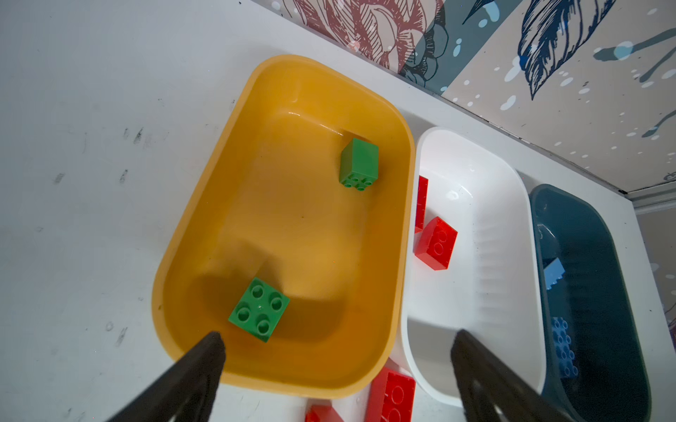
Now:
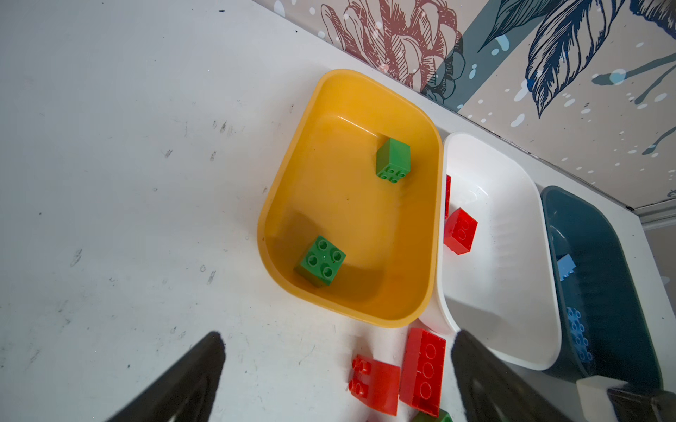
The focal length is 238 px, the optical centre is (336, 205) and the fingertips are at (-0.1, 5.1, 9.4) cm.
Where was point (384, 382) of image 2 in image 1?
out of view
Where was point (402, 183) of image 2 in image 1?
[370, 191]
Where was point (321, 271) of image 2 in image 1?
[255, 325]
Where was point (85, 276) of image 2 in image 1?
out of view
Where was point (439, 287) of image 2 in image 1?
[403, 323]
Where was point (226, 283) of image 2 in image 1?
[141, 340]
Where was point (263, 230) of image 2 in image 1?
[161, 294]
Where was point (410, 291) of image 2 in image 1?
[370, 332]
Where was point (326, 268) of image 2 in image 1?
[262, 322]
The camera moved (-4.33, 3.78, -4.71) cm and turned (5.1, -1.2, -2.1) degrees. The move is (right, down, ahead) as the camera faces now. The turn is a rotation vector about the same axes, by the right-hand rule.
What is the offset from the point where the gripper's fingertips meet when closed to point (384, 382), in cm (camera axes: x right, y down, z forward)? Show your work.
In image 1: out of view, so can't triangulate
Depth by eye ≈ 19.5 cm
Right of the camera ≈ 3.9 cm
Down from the camera ≈ 13.6 cm
From the fingertips = (right, down, depth) − fingertips = (3.9, 13.6, 19.5) − (-0.1, 5.1, 9.4) = (4.0, 8.5, 10.1) cm
If I closed now, would that point be between the fingertips? no
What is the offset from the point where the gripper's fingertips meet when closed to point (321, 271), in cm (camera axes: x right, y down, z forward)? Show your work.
In image 1: (255, 325)
Lens distortion: small
Corrected for the turn = (255, 325) rotated by (-5.1, 1.2, 2.1) degrees = (252, 349)
Shift in y = 349 − 271 = 78 px
Pixels from centre = 349 − 205 = 144 px
Depth = (focal length × move down − pixels from centre × move ahead) / shift = (238 × 3.78 − 144 × (-4.71)) / 78 = (899.64 − (-678.24)) / 78 = 1577.88 / 78 = 20.2 cm
Right of the camera ≈ -1.3 cm
Down from the camera ≈ 5.2 cm
From the fingertips = (right, down, depth) − fingertips = (-1.3, 5.2, 20.2) − (-0.1, 5.1, 9.4) = (-1.2, 0.1, 10.8) cm
If I closed now, would that point be between the fingertips? no
